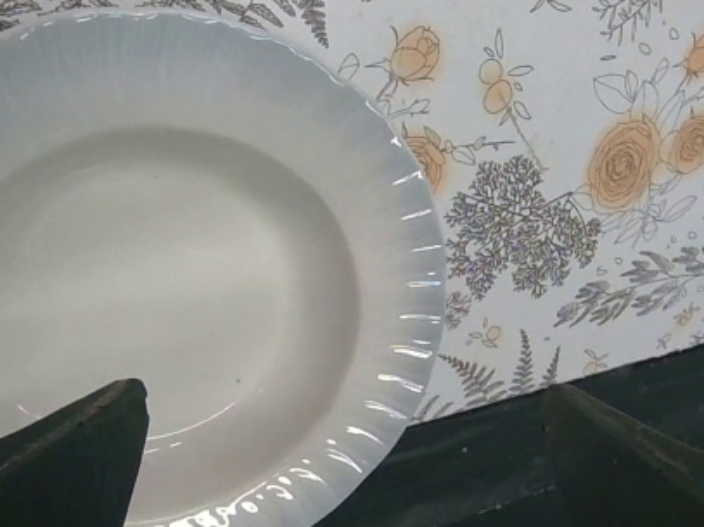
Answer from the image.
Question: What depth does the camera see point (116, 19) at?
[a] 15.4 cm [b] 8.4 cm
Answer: [a]

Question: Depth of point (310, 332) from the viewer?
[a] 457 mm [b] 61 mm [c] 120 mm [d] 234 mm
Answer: [d]

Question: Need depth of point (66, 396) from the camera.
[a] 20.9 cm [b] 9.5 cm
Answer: [a]

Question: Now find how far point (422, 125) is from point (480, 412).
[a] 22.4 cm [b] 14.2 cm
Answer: [b]

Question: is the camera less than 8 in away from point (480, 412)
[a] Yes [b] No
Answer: [b]

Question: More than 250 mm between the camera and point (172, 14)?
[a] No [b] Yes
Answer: [a]

